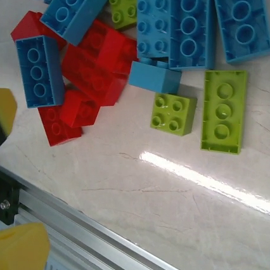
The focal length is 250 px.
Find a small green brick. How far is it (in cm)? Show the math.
Position in the image: (173, 113)
Opposite edges: (152, 110), (193, 118)
Size in pixels = √((193 - 152)² + (118 - 110)²) = 42 px
Actual size ≈ 3.6 cm
Depth = focal length × actual size / size in pixels = 250 × 3.6 / 42 = 21.4 cm
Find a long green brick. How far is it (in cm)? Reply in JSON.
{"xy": [224, 111], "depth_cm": 19.7}
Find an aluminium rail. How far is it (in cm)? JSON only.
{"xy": [106, 244], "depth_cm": 28.9}
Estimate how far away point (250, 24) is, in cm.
16.9
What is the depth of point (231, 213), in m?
0.217
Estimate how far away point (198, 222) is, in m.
0.232
